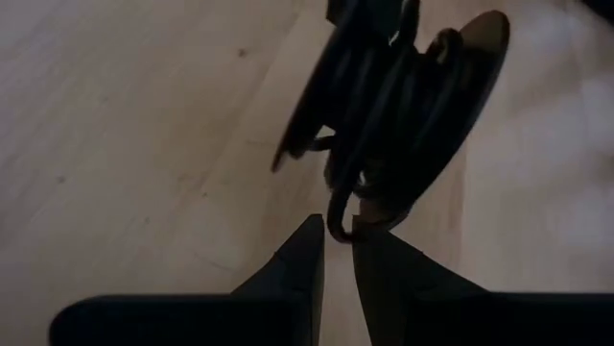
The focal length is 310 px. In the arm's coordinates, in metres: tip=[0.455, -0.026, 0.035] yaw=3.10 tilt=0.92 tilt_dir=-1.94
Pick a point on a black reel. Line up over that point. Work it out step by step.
Black reel: pixel (399, 97)
Going straight down, the gripper lands at: (337, 229)
Offset right in the image: about -0.006 m, ignoring height (the point only appears right of the landing spot because of the viewpoint)
Offset up in the image: about 0.020 m
Image right, in the arm's axes = (cos(yaw), sin(yaw)) = (cos(3.10), sin(3.10)) = (-0.999, 0.042)
Image up, in the arm's axes = (-sin(yaw), cos(yaw)) = (-0.042, -0.999)
Move = offset right * image right + offset up * image up = -0.006 * (-0.999, 0.042) + 0.020 * (-0.042, -0.999) = (0.005, -0.020) m
Target = tip + move = (0.455, -0.026) + (0.005, -0.020) = (0.460, -0.046) m
Distance to move = sqrt(0.005^2 + (-0.020)^2) = 0.021 m
Lined up already (within 0.02 m)? 0.021 >= 0.02, so no
